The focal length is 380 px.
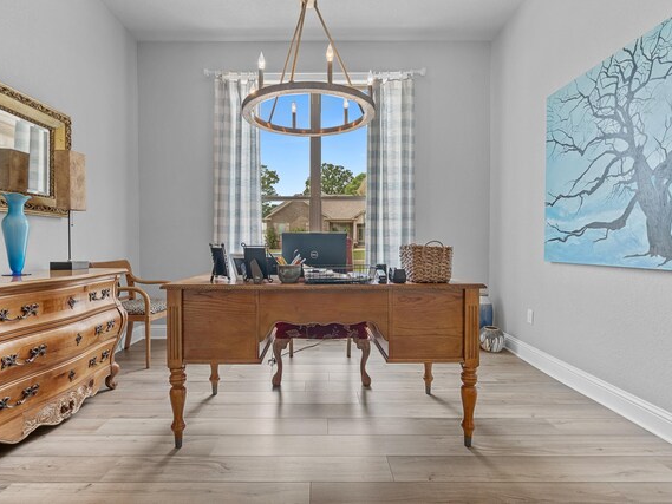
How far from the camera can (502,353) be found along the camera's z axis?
11.5 ft

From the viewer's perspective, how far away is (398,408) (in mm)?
2285

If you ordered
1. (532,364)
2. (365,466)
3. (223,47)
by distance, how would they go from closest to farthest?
(365,466) → (532,364) → (223,47)

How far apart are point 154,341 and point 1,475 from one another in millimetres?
2237

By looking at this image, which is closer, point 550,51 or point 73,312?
point 73,312

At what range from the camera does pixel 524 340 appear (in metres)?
3.38

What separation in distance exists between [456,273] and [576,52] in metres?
2.20

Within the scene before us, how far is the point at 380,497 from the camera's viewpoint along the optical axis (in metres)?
1.49

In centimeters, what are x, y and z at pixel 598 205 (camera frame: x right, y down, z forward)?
(167, -29, 245)

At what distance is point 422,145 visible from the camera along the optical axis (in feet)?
13.3

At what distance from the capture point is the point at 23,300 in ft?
5.69

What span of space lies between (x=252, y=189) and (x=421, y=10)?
2.35 metres

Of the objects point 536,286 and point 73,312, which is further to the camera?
point 536,286

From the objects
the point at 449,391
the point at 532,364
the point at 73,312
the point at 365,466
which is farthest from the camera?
the point at 532,364

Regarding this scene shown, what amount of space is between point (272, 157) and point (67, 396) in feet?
9.70

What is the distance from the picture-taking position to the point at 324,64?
155 inches

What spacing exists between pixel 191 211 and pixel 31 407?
250 cm

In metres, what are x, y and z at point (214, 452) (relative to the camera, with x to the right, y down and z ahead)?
(-0.59, 0.96, 1.78)

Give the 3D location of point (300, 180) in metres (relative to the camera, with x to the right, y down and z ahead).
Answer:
(-0.40, -0.81, 4.20)

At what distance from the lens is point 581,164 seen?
2603mm

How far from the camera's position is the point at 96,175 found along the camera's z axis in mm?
3291

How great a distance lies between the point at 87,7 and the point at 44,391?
10.3 ft

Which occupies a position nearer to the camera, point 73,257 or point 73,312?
point 73,312
